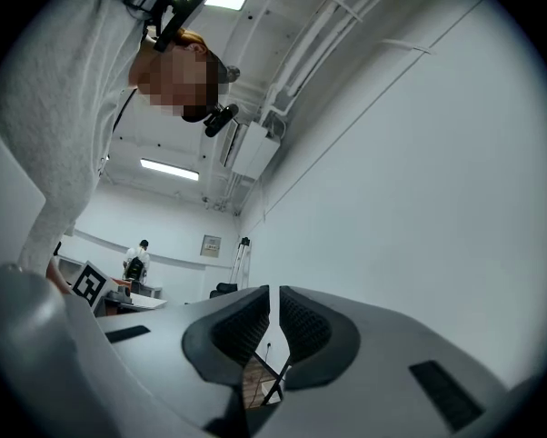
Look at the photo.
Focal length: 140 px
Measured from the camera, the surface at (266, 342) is 50 inches away.
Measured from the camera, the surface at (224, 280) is 118 inches away.
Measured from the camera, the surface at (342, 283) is 30 inches away.
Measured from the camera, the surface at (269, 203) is 84 inches away.
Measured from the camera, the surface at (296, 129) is 71 inches away.
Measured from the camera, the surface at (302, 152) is 61 inches away.
